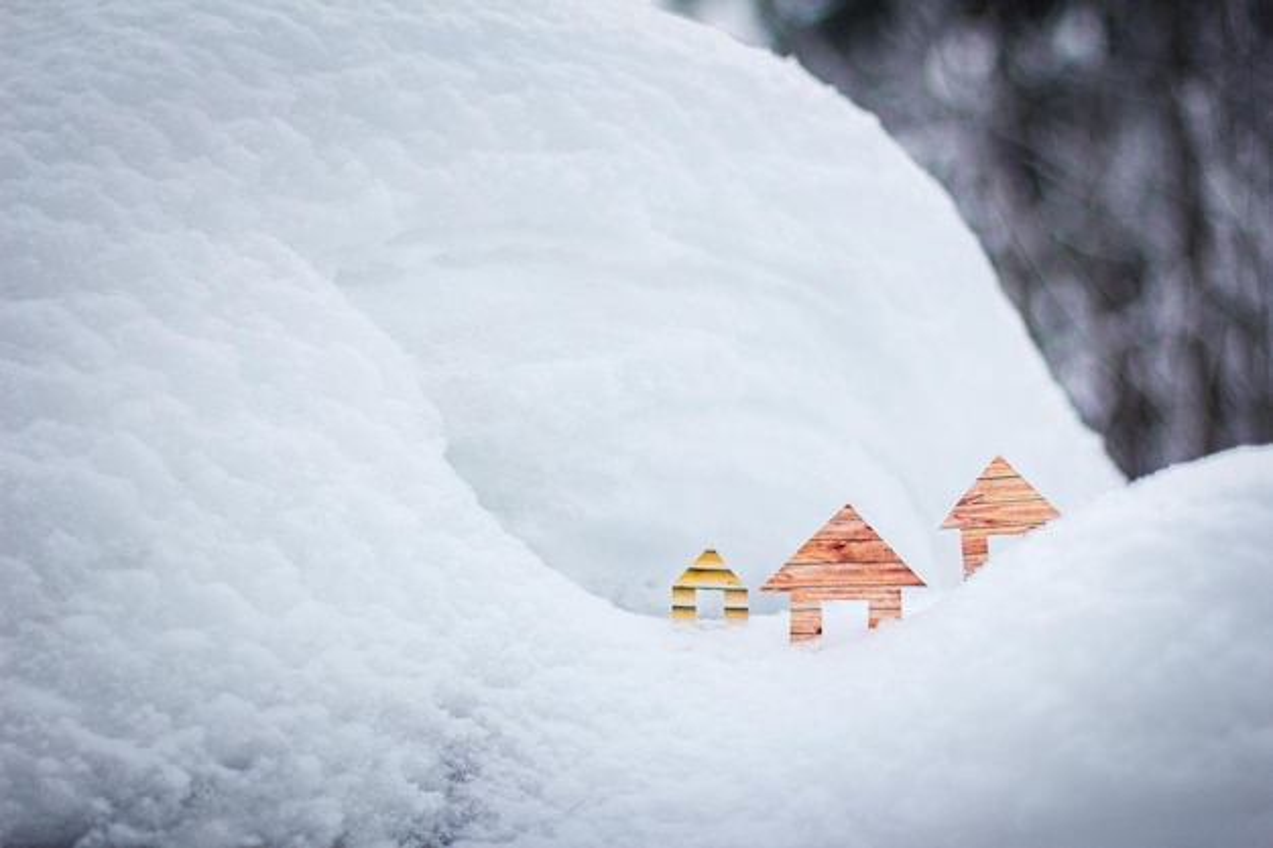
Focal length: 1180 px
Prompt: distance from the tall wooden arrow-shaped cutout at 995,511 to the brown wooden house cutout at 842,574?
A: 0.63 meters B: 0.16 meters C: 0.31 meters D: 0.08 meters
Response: D

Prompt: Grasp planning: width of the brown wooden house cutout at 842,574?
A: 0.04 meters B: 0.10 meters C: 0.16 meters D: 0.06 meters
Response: D

